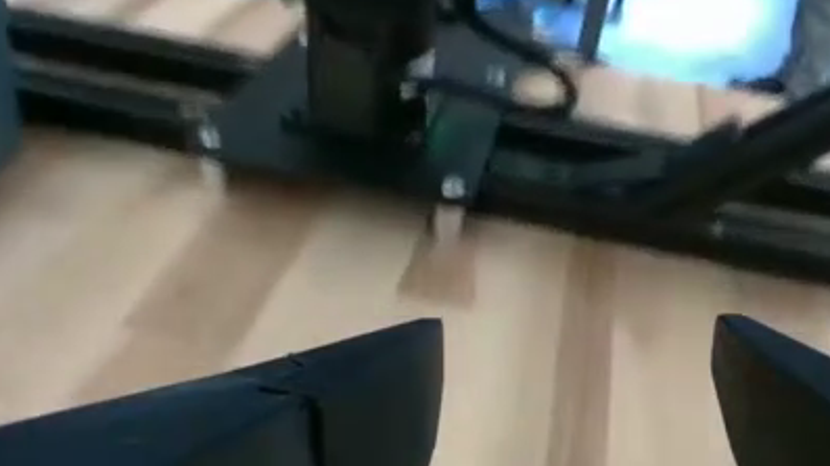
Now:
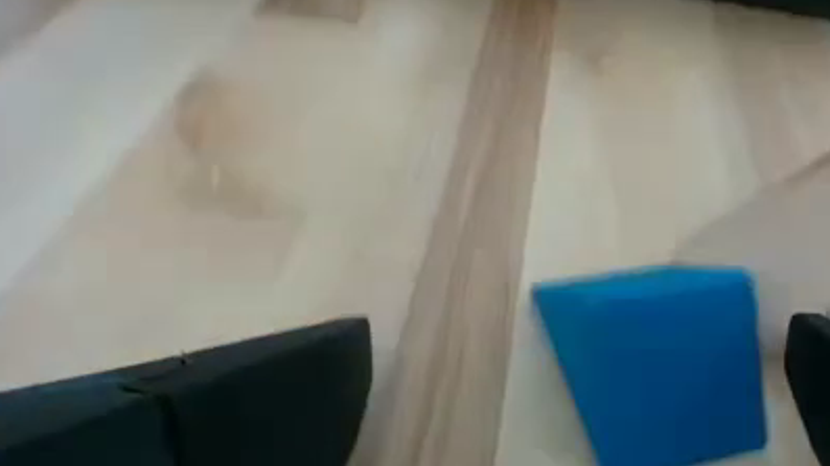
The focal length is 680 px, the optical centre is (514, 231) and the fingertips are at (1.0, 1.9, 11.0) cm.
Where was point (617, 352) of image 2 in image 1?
out of view
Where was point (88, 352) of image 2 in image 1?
out of view
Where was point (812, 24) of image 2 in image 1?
[808, 288]
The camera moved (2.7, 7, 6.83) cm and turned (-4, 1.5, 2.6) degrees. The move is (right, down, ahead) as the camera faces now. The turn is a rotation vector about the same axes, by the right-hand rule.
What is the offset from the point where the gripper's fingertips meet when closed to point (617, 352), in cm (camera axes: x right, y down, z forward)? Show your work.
Same point in image 1: out of view, so can't triangulate
Depth ≈ 10.3 cm
Right of the camera = (x - centre x) * depth / focal length = (617 - 514) * 10.3 / 680 = 1.6 cm
Down from the camera = (y - centre y) * depth / focal length = (352 - 231) * 10.3 / 680 = 1.8 cm
From the fingertips = (right, down, depth) - fingertips = (1.6, 1.8, 10.3) - (1.0, 1.9, 11.0) = (0.6, -0.1, -0.7) cm
Is that point where the fingertips would close? yes
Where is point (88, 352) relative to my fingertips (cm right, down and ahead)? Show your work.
Same point in image 1: out of view, so can't triangulate
Depth ≈ 10.3 cm
Right of the camera = (x - centre x) * depth / focal length = (88 - 514) * 10.3 / 680 = -6.5 cm
Down from the camera = (y - centre y) * depth / focal length = (352 - 231) * 10.3 / 680 = 1.8 cm
From the fingertips = (right, down, depth) - fingertips = (-6.5, 1.8, 10.3) - (1.0, 1.9, 11.0) = (-7.5, -0.1, -0.7) cm
Is that point where the fingertips would close? no
